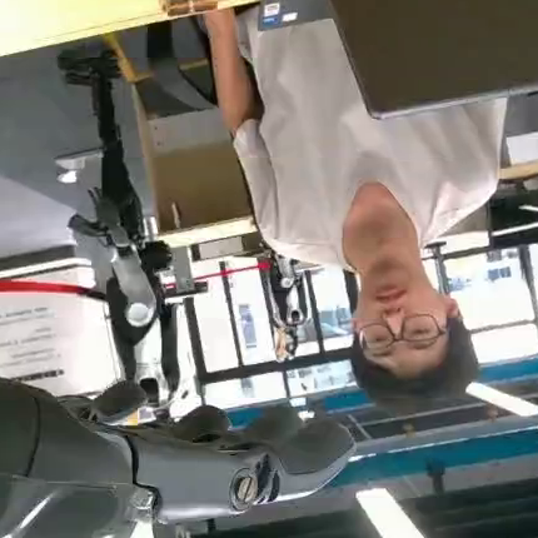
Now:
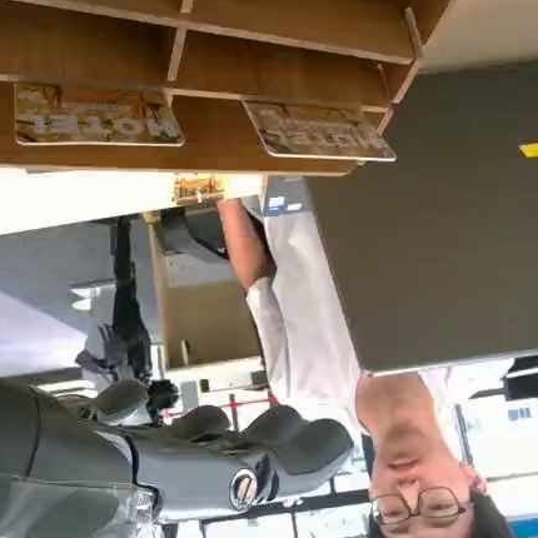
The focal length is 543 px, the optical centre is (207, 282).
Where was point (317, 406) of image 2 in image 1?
[305, 245]
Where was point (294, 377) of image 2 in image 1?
[283, 218]
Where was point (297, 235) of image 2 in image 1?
[285, 70]
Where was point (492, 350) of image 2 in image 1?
[497, 86]
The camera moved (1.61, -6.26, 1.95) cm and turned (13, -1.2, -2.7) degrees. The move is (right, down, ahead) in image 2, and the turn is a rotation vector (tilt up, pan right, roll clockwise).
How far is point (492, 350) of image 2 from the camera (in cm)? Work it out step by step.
Match in image 1: (497, 86)
Lens distortion: small
Corrected for the turn = (497, 86) rotated by (-13, 1.2, 2.7) degrees = (502, 229)
Shift in y = 229 - 350 = -121 px
Pixels from centre = 229 - 282 = -53 px
Depth = (focal length * move down - pixels from centre * move ahead) / shift = (543 * (-6.26) - (-53) * 1.95) / (-121) = (-3399.18 - (-103.35)) / (-121) = -3295.83 / (-121) = 27.2 cm
